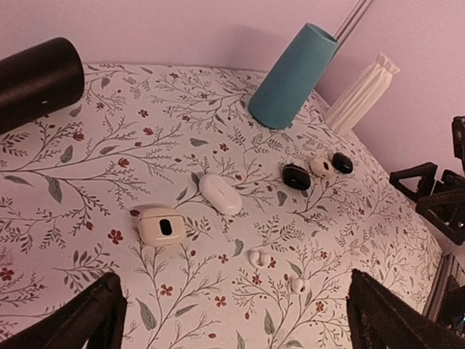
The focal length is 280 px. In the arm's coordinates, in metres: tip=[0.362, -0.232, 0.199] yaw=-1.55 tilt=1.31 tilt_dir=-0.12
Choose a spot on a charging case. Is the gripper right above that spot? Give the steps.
Charging case: at (222, 196)
Going straight down, the gripper lands at: (144, 339)
Error right in the picture ~ 0.065 m
Error up in the picture ~ 0.186 m
Picture right, in the arm's axes = (cos(yaw), sin(yaw)) = (cos(-1.55), sin(-1.55)) = (0.021, -1.000)
Picture up, in the arm's axes = (-sin(yaw), cos(yaw)) = (1.000, 0.021)
Move = error right * picture right + error up * picture up = 0.065 * (0.021, -1.000) + 0.186 * (1.000, 0.021) = (0.187, -0.061) m
New position = tip + move = (0.362, -0.232) + (0.187, -0.061) = (0.549, -0.293) m
Length of the move = sqrt(0.187**2 + (-0.061)**2) = 0.197 m
Lined up (within 0.02 m)? 0.197 >= 0.02, so no
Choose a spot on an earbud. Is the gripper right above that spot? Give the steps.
Earbud: at (259, 259)
Going straight down, the gripper lands at: (144, 339)
Error right in the picture ~ 0.128 m
Error up in the picture ~ 0.117 m
Picture right, in the arm's axes = (cos(yaw), sin(yaw)) = (cos(-1.55), sin(-1.55)) = (0.021, -1.000)
Picture up, in the arm's axes = (-sin(yaw), cos(yaw)) = (1.000, 0.021)
Move = error right * picture right + error up * picture up = 0.128 * (0.021, -1.000) + 0.117 * (1.000, 0.021) = (0.120, -0.126) m
New position = tip + move = (0.362, -0.232) + (0.120, -0.126) = (0.482, -0.358) m
Length of the move = sqrt(0.120**2 + (-0.126)**2) = 0.174 m
Lined up (within 0.02 m)? 0.174 >= 0.02, so no
